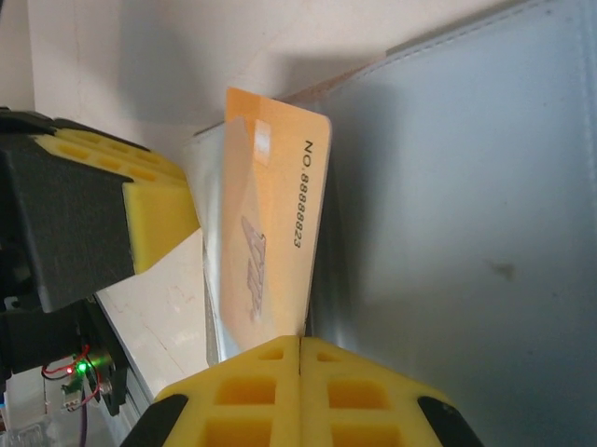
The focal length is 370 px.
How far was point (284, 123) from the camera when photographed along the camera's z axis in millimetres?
85

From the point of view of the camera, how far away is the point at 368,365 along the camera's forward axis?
0.245 ft

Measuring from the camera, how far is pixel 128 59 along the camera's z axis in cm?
21.1

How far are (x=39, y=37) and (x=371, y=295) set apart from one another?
45.4 cm

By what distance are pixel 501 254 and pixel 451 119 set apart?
0.031m

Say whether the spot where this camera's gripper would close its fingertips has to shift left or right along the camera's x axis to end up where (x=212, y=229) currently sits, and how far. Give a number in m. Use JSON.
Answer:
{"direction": "left", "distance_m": 0.031}

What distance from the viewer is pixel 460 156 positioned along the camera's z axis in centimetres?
8.0

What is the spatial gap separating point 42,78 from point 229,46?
0.374 m

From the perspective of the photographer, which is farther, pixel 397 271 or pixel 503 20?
pixel 397 271

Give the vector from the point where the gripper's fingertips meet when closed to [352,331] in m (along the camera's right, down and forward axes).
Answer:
(0.015, -0.002, 0.015)

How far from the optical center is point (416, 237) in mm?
90

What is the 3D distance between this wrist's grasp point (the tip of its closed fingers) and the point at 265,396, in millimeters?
23

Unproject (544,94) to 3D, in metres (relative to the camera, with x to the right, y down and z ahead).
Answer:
(0.046, -0.024, 0.067)

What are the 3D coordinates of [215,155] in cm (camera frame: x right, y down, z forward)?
(-2.6, -2.2, 11.9)

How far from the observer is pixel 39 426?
2.137 feet

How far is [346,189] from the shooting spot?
10.4 cm

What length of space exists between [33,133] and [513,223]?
0.513 feet

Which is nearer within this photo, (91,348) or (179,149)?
(179,149)

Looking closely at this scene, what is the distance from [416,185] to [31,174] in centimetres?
11.2

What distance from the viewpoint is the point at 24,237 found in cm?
11.7

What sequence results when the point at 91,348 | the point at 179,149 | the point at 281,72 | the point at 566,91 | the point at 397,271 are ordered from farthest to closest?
the point at 91,348, the point at 179,149, the point at 281,72, the point at 397,271, the point at 566,91

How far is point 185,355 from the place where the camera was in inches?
8.03

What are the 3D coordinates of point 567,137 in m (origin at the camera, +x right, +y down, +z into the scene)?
(0.049, -0.016, 0.065)

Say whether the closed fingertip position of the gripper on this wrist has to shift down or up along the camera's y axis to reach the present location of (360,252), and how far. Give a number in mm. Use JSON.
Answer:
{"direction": "up", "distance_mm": 25}

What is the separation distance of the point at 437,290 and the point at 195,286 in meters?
0.128

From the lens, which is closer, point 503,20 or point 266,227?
point 503,20

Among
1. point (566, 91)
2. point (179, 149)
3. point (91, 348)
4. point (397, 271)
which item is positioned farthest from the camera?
point (91, 348)
